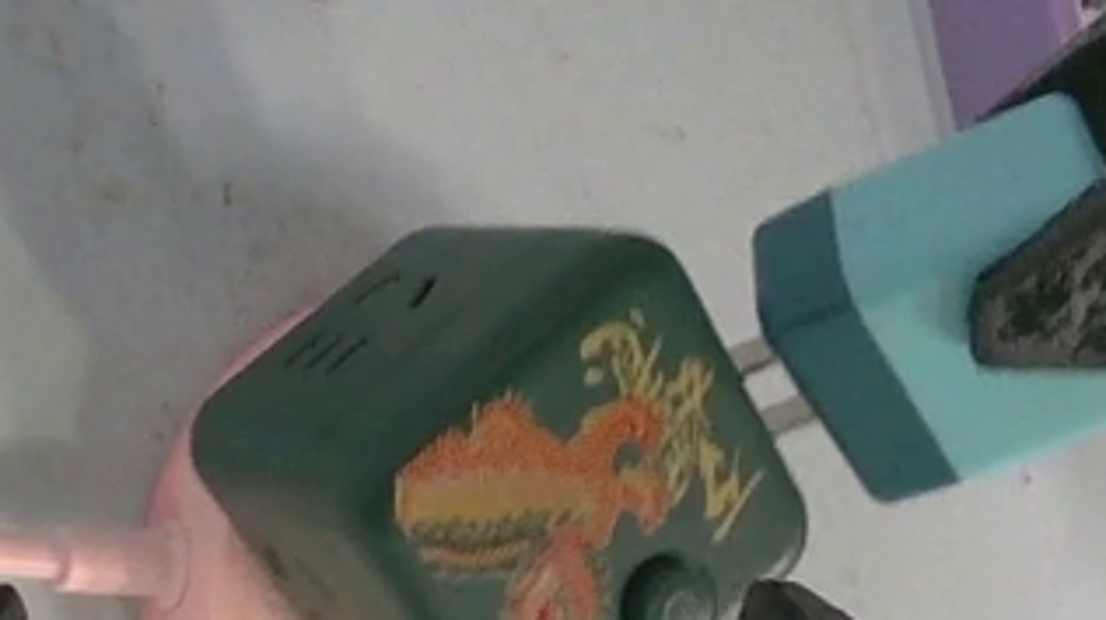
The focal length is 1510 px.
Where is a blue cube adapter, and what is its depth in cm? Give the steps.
Location: (873, 257)
Endpoints: (899, 161), (1019, 461)
Size in pixels = sqrt((1019 - 899)^2 + (461 - 161)^2) = 323 px
Real size: about 4.2 cm
Depth = focal length * real size / size in pixels = 1510 * 4.2 / 323 = 19.6 cm
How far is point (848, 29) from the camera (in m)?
0.327
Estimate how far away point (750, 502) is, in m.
0.198
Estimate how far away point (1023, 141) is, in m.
0.186
